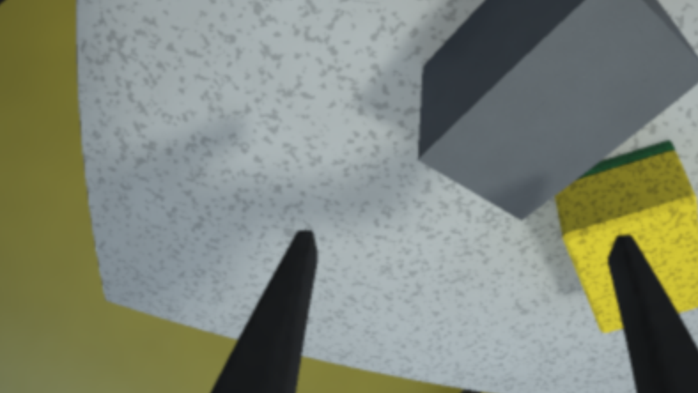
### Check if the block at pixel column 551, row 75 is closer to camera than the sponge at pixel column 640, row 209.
Yes

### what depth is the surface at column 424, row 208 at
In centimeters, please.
Around 24.8 centimeters

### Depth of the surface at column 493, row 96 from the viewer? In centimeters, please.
Around 13.8 centimeters

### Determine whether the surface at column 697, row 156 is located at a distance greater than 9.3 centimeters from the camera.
Yes

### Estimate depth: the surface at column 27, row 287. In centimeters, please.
Around 206.7 centimeters

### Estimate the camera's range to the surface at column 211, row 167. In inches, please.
Around 9.7 inches

